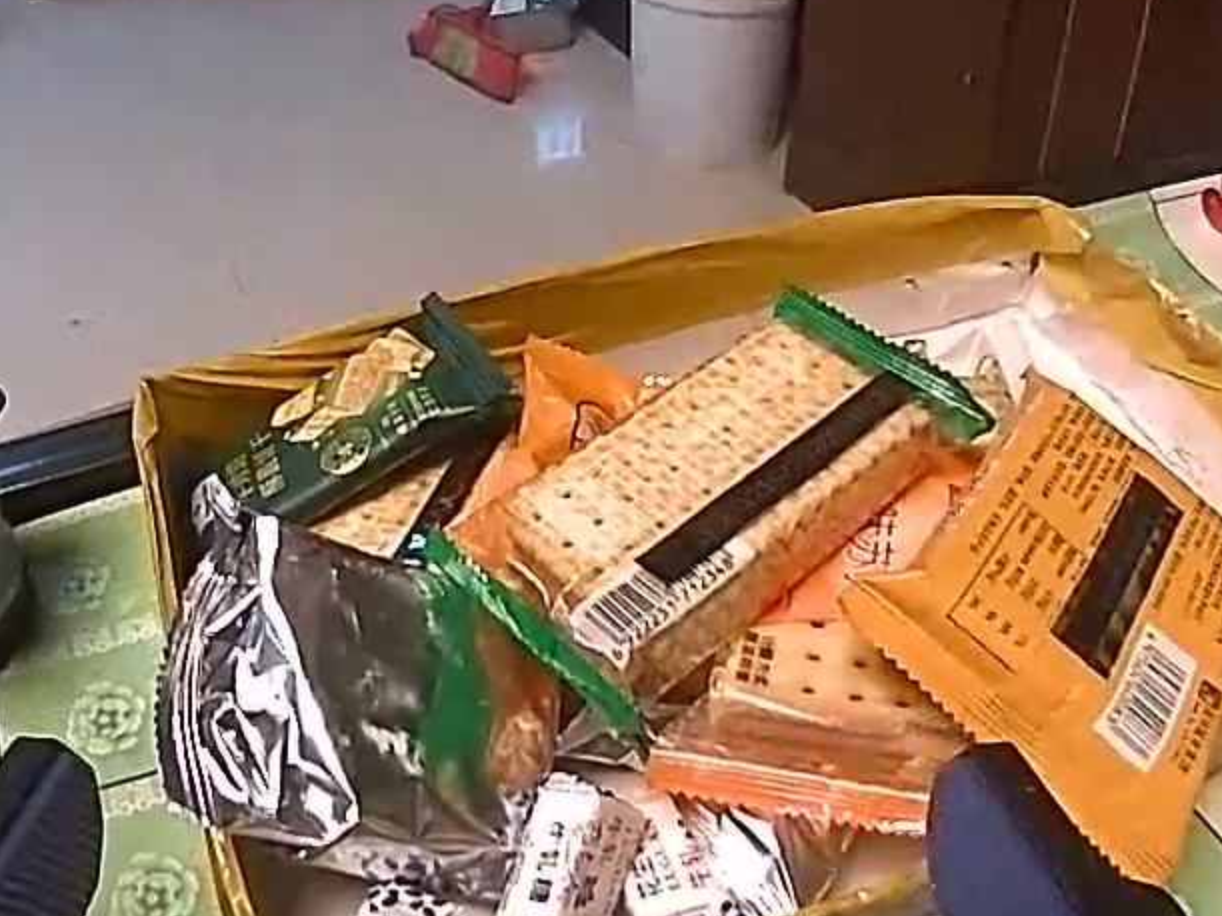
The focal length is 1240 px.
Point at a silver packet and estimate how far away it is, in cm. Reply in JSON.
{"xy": [347, 719], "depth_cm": 22.3}
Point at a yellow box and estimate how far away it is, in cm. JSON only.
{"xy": [613, 303], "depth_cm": 34.4}
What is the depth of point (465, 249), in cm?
187.0
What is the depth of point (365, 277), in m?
1.81
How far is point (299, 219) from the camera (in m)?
1.95
